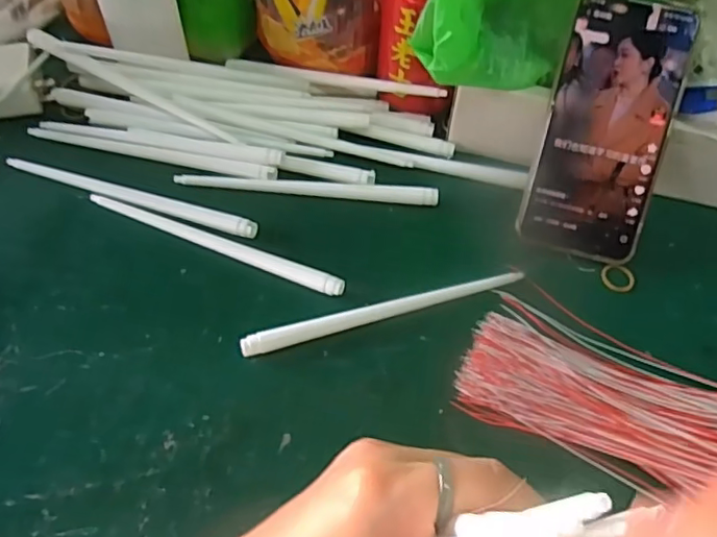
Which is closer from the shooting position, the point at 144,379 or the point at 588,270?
the point at 144,379

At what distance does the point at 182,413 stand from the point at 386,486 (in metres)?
0.19

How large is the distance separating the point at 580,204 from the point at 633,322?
0.08 m

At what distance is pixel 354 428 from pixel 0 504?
0.581ft

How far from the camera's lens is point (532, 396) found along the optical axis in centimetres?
33.0

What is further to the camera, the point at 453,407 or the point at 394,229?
the point at 394,229

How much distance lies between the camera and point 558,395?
329 mm

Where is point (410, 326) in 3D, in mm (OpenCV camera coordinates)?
(32, 36, 374)

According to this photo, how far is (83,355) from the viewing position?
13.91 inches

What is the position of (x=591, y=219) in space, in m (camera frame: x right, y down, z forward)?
(0.153, -0.032, 0.396)

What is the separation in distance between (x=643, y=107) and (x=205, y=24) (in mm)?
325

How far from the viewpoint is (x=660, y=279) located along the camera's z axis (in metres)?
0.40

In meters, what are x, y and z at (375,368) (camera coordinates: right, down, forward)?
(0.010, 0.058, 0.355)

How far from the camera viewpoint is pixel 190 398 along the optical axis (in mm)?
340

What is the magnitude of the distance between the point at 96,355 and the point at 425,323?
0.631 ft

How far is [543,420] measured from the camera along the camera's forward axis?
32.9 cm

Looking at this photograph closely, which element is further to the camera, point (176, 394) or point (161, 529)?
point (176, 394)

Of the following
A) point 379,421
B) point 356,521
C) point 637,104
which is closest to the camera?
point 356,521

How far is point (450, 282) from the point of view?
1.294 feet

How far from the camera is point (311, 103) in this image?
1.536 ft

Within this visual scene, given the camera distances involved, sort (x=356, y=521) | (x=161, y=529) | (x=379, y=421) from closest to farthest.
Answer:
1. (x=356, y=521)
2. (x=161, y=529)
3. (x=379, y=421)

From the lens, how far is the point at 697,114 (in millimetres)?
389

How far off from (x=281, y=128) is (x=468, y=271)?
6.94 inches
